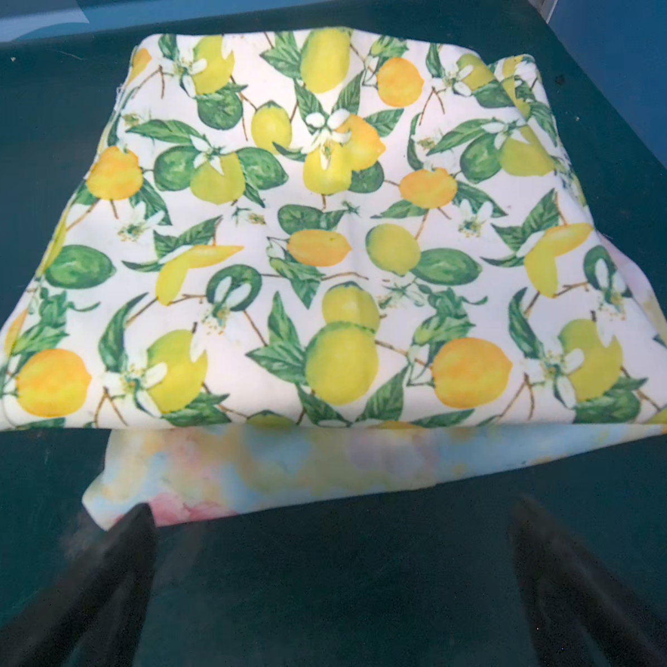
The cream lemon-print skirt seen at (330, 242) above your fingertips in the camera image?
yes
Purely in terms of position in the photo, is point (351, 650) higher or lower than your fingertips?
lower
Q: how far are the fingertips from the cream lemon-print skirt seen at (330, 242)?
0.09 metres
